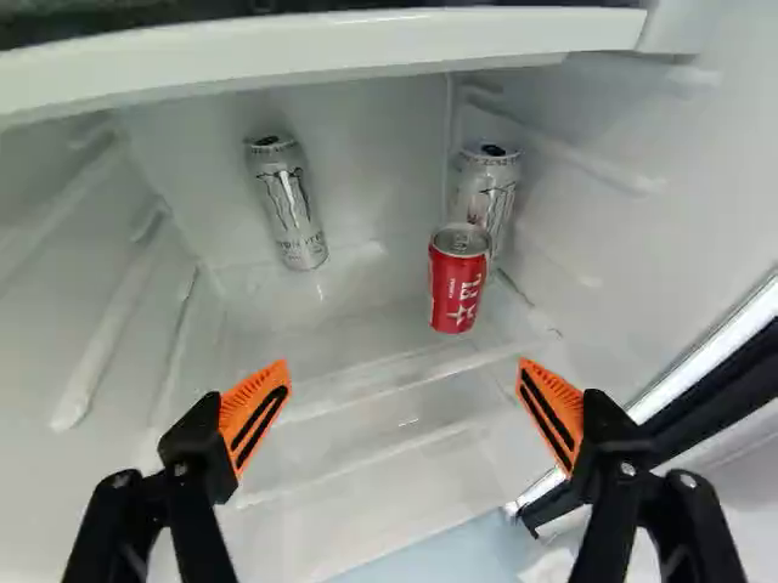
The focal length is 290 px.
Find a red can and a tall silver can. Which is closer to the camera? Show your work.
Red can: pixel (460, 245), depth: about 24.8 cm
Tall silver can: pixel (274, 157), depth: about 28.9 cm
Depths: 24.8 < 28.9
Closer to the camera: red can
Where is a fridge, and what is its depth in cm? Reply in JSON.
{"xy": [150, 294], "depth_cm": 28.3}
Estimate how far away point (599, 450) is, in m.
0.110
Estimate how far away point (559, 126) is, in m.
0.240
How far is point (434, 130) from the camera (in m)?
0.389
